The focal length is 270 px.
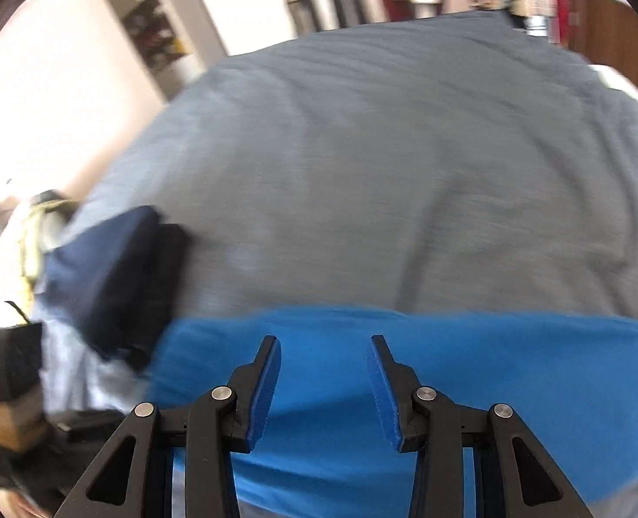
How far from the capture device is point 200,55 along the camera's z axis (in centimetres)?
215.3

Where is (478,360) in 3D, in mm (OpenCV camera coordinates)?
(93, 58, 128)

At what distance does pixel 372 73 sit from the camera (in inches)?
17.60

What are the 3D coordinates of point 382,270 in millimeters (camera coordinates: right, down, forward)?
(52, 9, 216)

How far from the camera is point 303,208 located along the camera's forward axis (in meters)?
0.280

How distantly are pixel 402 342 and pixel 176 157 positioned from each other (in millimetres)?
550

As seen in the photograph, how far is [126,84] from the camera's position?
1.423 meters

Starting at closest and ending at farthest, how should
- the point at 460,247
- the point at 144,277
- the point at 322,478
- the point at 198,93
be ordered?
the point at 322,478 → the point at 460,247 → the point at 144,277 → the point at 198,93

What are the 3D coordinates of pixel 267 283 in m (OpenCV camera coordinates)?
(-0.048, 0.022, 0.242)

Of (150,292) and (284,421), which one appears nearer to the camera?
(284,421)

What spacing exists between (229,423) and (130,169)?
2.498 feet

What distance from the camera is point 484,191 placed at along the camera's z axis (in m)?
0.229

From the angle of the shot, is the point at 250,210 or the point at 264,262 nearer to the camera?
the point at 264,262

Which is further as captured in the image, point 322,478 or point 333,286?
point 333,286

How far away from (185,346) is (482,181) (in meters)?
0.311

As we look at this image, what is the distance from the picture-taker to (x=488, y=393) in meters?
0.119

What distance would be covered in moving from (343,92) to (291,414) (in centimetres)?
48.7

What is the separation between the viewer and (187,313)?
0.250 m

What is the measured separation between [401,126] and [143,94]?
96.62 inches

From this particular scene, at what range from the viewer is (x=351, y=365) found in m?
0.145

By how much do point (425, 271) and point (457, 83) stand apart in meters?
0.402

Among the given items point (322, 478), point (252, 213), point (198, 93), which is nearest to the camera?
point (322, 478)

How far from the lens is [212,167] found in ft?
1.279
